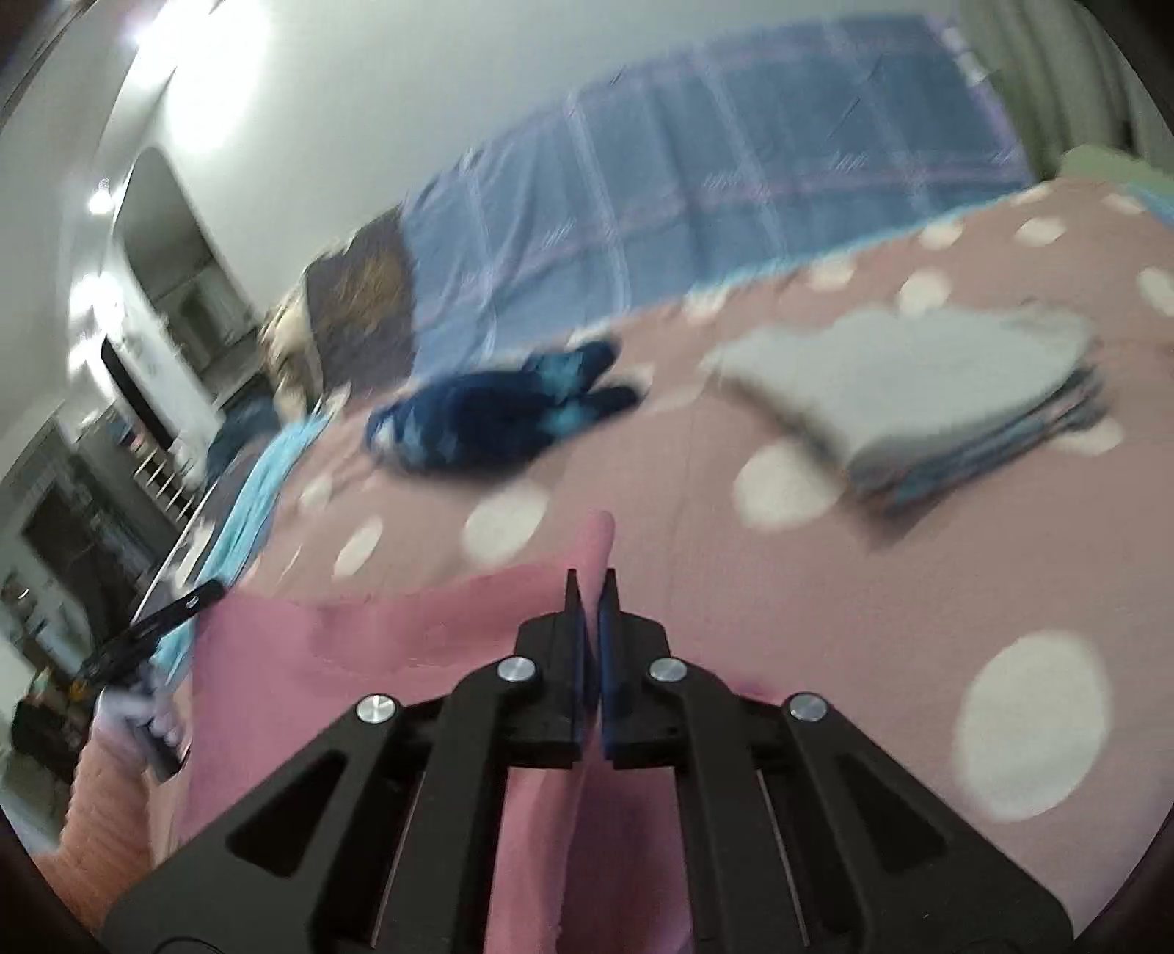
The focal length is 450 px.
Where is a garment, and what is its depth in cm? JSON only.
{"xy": [478, 419], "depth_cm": 34.5}
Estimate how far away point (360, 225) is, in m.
1.137
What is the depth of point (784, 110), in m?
0.579
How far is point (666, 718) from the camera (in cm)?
7.0
